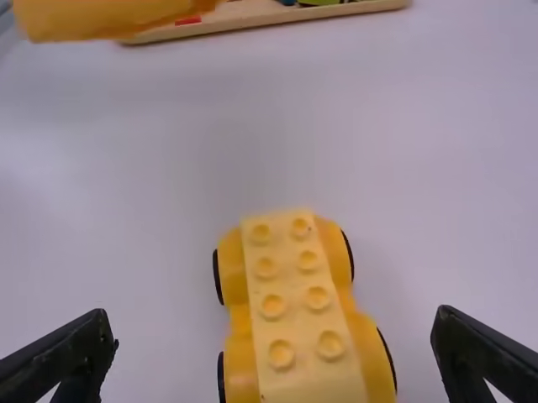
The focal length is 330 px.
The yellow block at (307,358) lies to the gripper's right.
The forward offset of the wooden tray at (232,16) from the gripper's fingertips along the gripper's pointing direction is 40.9 cm.
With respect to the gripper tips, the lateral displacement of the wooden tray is 5.0 cm to the left.
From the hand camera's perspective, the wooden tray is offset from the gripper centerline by 10.8 cm up.
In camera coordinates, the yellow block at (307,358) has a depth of 10.5 cm.
